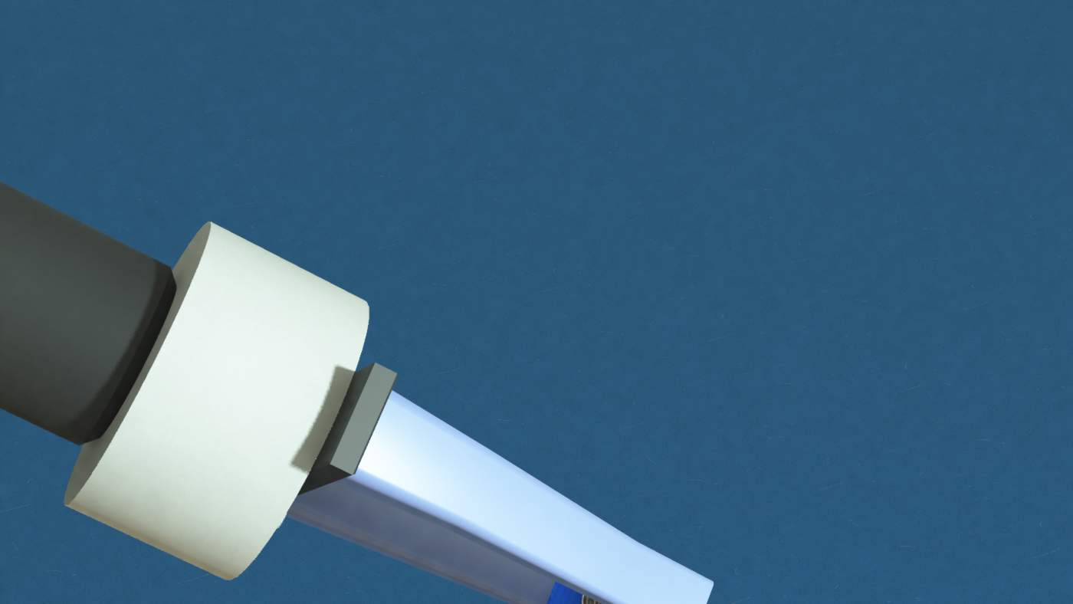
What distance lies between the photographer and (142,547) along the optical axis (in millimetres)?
2226

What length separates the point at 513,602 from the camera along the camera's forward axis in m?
0.475

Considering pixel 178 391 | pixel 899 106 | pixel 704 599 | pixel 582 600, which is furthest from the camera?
pixel 899 106

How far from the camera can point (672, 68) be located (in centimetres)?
349.2

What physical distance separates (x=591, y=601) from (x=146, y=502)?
114mm

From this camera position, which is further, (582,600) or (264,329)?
(582,600)

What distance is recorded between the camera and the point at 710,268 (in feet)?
9.293

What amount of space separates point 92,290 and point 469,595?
1774 mm

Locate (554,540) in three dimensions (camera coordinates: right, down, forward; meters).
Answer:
(0.004, 0.050, 0.427)

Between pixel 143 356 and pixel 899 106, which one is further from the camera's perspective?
pixel 899 106

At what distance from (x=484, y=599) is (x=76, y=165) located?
49.87 inches

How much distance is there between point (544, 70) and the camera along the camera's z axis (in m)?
3.478

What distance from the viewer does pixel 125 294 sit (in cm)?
41.4

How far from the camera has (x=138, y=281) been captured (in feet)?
1.368

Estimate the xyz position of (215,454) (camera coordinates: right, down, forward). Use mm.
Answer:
(-64, 30, 405)

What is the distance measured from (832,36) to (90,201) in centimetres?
138.9

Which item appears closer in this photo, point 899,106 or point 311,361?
point 311,361

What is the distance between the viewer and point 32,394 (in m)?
0.412

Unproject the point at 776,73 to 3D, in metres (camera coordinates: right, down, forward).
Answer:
(0.411, -0.390, 3.477)

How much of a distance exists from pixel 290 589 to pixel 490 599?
0.212 metres

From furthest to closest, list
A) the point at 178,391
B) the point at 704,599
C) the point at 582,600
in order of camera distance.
the point at 582,600 → the point at 704,599 → the point at 178,391

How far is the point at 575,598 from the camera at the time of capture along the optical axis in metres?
0.476
